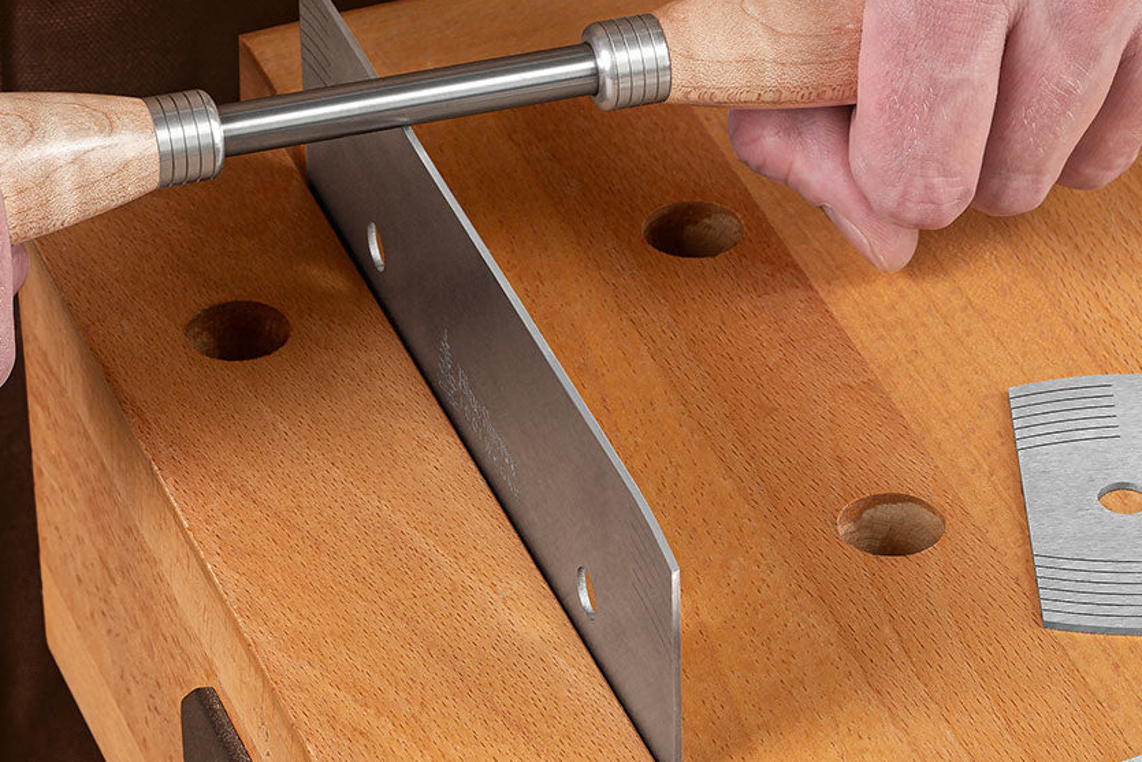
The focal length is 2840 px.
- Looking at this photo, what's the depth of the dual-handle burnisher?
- roughly 70.6 cm
